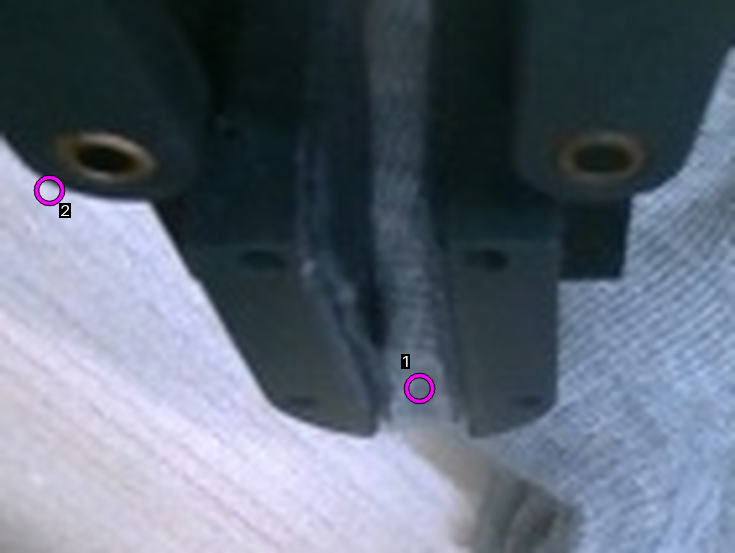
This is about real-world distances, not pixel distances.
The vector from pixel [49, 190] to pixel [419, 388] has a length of 37 millimetres.
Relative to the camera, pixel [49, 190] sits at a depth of 106 millimetres.
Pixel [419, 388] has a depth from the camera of 99 millimetres.
